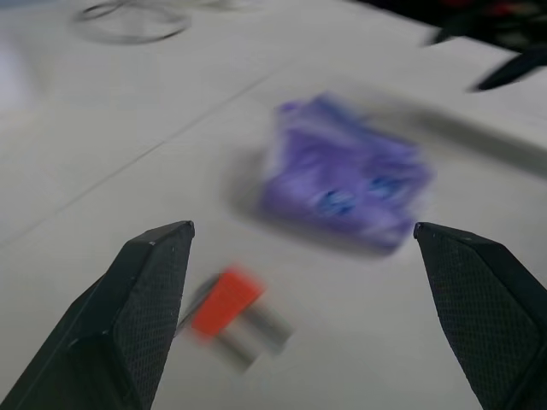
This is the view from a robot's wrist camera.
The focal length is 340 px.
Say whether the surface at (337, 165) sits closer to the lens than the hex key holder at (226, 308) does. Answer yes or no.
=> No.
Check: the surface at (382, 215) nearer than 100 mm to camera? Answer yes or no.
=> No.
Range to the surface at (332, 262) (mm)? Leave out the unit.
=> 249
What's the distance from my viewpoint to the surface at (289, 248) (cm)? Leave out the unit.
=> 25.3
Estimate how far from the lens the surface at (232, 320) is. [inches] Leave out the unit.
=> 8.3
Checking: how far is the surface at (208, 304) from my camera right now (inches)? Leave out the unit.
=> 8.3
